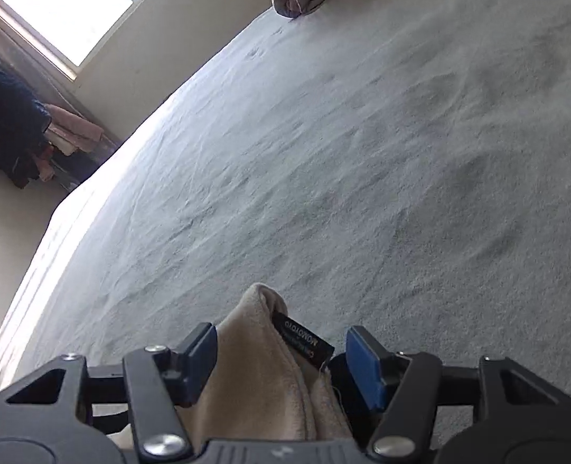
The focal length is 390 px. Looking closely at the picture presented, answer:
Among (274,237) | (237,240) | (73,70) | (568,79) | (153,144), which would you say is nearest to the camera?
(568,79)

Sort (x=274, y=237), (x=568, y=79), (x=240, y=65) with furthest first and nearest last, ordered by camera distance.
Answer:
1. (x=240, y=65)
2. (x=274, y=237)
3. (x=568, y=79)

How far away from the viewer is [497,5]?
0.289 metres

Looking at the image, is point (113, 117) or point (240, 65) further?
point (113, 117)

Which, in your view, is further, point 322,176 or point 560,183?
point 322,176

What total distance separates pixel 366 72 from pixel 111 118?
2606mm

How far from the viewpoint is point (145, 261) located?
482 millimetres

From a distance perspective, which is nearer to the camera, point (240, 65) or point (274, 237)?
point (274, 237)

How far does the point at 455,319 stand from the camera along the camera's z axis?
0.168 m

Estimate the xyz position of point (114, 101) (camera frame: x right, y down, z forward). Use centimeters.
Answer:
(-119.3, -91.7, 245.6)

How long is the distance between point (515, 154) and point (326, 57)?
0.366 metres

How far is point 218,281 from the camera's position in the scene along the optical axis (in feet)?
1.089

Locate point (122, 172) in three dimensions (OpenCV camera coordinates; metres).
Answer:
(-0.472, -0.175, 1.062)

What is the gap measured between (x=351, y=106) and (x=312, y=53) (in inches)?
9.27

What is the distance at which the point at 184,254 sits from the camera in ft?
1.360

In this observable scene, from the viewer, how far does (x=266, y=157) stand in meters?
0.420

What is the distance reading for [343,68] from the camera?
0.432 meters

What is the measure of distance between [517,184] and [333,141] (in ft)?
0.609

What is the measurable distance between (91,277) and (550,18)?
0.736 m

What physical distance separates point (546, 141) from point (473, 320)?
0.371ft

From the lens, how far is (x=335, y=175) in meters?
0.308

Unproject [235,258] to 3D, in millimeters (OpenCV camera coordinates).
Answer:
(-43, 22, 336)

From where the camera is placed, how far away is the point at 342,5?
2.037 ft
